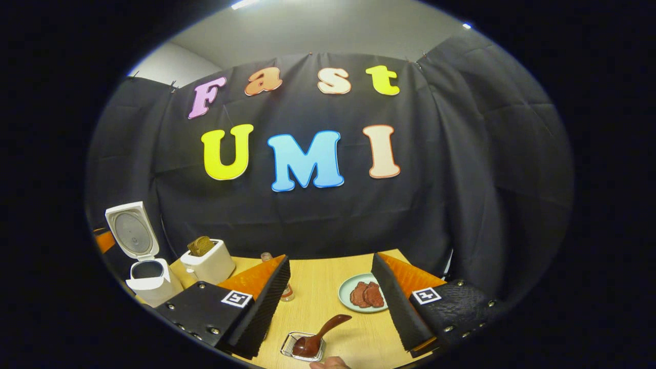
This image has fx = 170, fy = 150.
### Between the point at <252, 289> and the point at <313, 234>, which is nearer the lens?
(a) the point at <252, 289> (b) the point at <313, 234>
(a) the point at <252, 289>

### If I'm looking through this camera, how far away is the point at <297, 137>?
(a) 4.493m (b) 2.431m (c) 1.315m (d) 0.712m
(d) 0.712m

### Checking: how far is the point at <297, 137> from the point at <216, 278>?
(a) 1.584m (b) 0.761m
(b) 0.761m

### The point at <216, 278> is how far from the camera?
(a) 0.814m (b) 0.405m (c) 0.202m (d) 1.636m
(b) 0.405m

